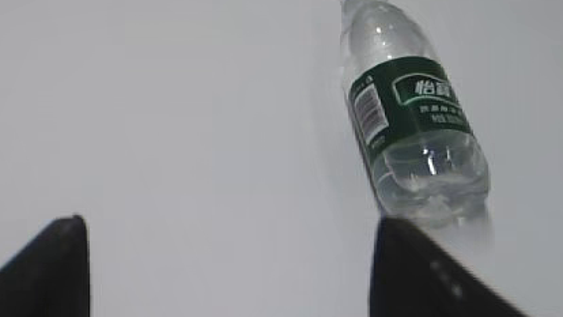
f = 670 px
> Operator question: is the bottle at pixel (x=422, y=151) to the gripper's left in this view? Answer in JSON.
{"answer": false}
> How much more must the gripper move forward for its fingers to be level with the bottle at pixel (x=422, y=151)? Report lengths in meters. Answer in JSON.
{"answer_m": 0.218}
